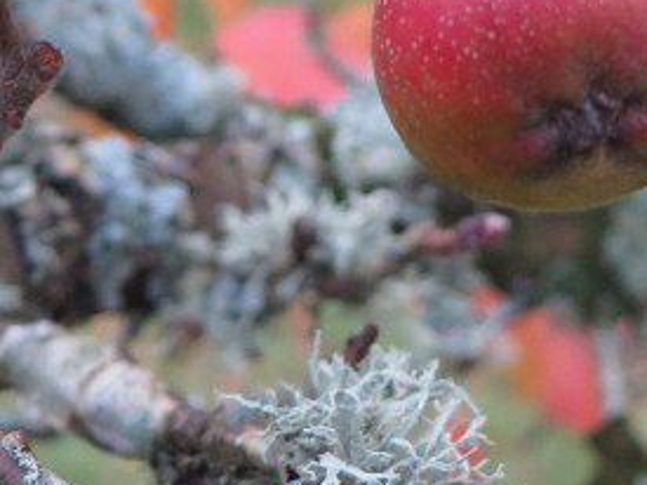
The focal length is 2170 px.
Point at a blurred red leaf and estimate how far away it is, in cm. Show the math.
Pixel: (295, 52)
Opposite edges: (217, 48), (368, 57)
Apparent size = √((368 − 217)² + (57 − 48)²) = 151 px
Real size ≈ 2.6 cm
Distance = focal length × real size / apparent size = 2170 × 2.6 / 151 = 37.4 cm
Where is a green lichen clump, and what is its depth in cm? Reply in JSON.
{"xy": [394, 469], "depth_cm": 17.5}
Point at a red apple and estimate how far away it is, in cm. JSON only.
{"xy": [556, 41], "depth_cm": 15.6}
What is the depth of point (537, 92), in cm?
15.8
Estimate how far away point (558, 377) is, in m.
0.389
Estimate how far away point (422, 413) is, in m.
0.181
